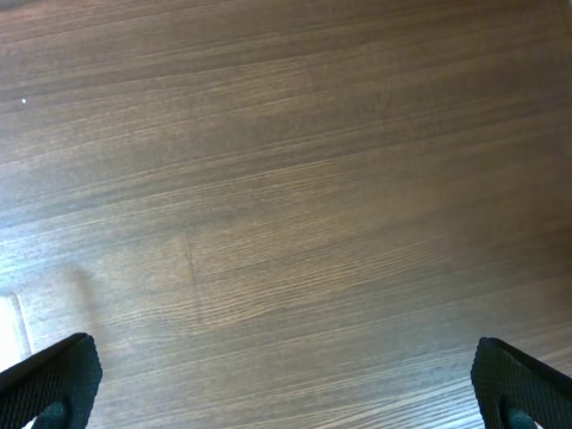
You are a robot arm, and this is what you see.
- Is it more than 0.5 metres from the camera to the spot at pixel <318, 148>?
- Nope
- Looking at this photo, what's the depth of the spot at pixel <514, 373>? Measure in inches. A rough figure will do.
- 3 inches
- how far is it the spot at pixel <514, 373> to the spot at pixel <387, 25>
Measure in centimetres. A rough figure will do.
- 43 centimetres
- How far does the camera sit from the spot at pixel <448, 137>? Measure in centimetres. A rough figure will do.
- 42 centimetres
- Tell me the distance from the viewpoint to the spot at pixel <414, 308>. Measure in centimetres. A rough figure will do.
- 39 centimetres
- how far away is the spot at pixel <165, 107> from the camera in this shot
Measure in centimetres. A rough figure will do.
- 41 centimetres
